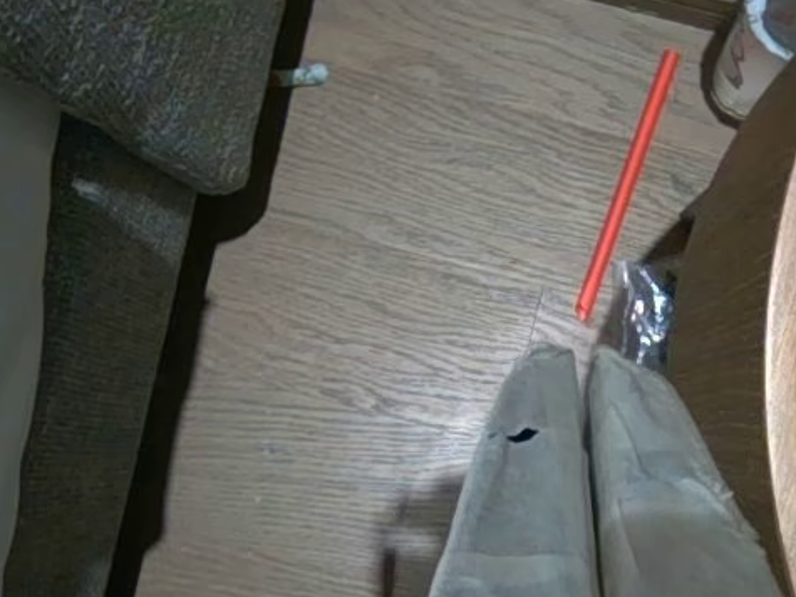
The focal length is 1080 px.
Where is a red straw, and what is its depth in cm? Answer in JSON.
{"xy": [629, 181], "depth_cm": 90.6}
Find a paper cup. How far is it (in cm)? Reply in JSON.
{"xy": [785, 4], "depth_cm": 71.5}
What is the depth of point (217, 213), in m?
0.90
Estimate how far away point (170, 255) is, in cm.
73.9
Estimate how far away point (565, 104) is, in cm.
90.5
